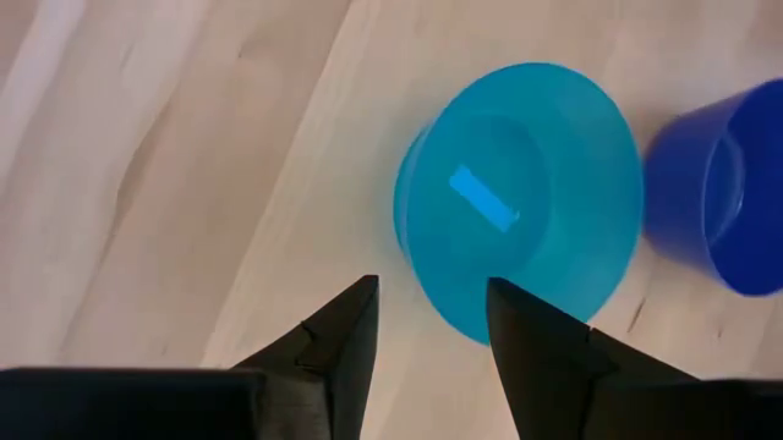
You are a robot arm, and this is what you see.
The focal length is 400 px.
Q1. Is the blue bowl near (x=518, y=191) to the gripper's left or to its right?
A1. right

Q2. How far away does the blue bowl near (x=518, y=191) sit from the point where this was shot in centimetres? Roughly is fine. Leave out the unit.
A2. 21

